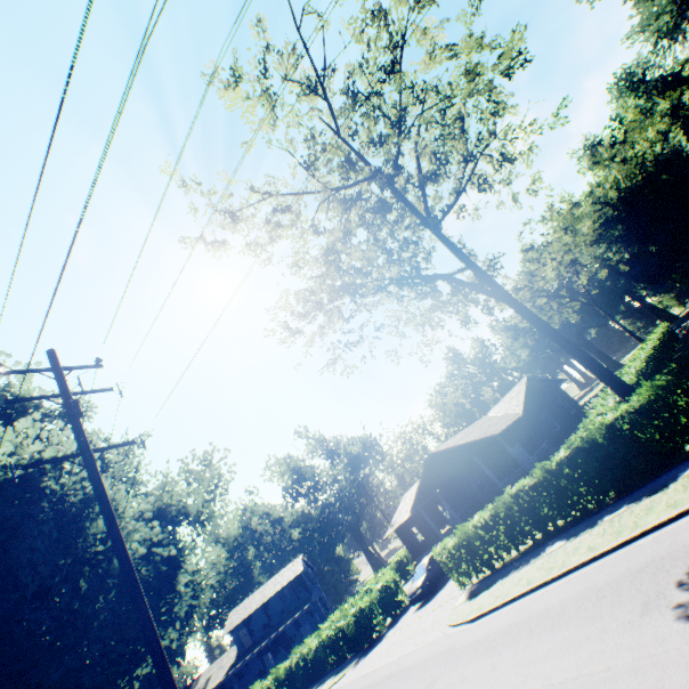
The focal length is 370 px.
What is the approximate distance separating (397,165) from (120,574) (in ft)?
73.7

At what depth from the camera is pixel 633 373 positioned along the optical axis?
71.5 ft

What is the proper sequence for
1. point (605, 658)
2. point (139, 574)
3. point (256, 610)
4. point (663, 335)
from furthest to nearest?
point (256, 610) → point (663, 335) → point (139, 574) → point (605, 658)

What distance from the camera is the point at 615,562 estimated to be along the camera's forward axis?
917 centimetres

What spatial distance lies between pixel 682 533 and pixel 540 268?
5661cm

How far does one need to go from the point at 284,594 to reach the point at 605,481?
50390 millimetres

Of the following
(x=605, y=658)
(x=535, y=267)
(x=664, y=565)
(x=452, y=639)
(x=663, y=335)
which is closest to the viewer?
(x=605, y=658)

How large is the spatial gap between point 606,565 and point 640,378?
1672cm

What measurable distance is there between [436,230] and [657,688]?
15882 millimetres

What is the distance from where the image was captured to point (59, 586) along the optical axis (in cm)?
1471

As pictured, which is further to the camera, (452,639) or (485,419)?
(485,419)

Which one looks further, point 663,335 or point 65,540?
point 663,335

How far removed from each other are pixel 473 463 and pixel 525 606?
21.3 metres

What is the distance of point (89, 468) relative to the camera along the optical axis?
761cm

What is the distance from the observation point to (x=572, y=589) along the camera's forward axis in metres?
9.70

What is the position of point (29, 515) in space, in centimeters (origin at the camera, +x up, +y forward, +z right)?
(-715, 1561, -1325)

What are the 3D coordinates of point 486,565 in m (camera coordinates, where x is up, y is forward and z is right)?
(-10.06, 16.51, 6.52)

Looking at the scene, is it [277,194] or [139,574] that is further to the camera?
[139,574]

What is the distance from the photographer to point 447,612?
54.0 ft

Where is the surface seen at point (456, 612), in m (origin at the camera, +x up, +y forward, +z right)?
(-11.25, 15.24, 4.76)

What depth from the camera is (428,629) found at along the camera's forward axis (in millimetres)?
16475

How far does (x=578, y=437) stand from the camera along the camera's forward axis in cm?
1332

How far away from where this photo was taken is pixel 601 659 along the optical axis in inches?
258
